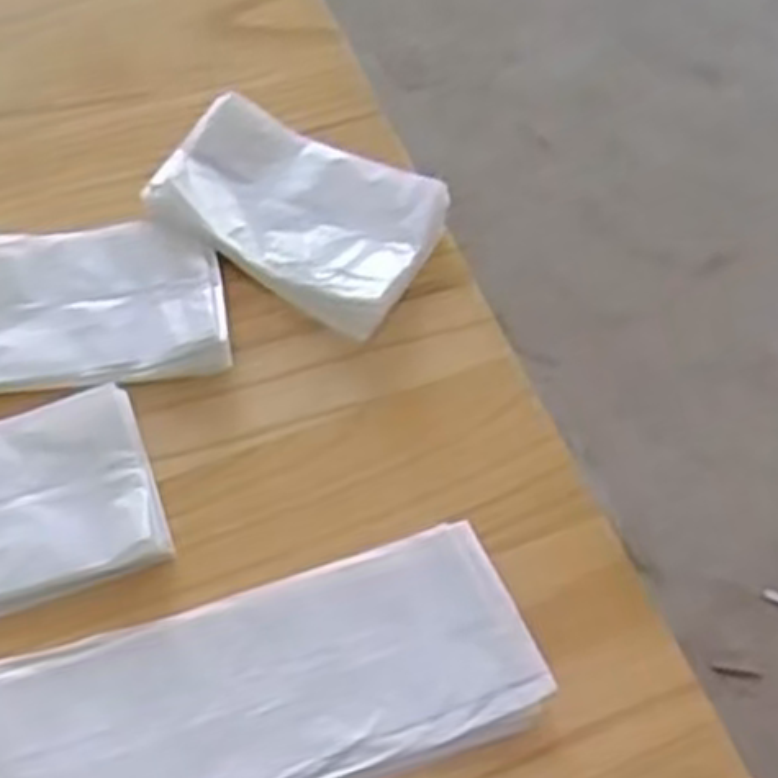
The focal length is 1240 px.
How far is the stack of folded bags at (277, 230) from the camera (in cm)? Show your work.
Edges: (189, 132), (416, 276)
True size: about 12.9 cm
Size in the image = sqrt((416 - 189)^2 + (276 - 132)^2) = 269 px
Depth = focal length * true size / size in the image = 1240 * 12.9 / 269 = 59.5 cm
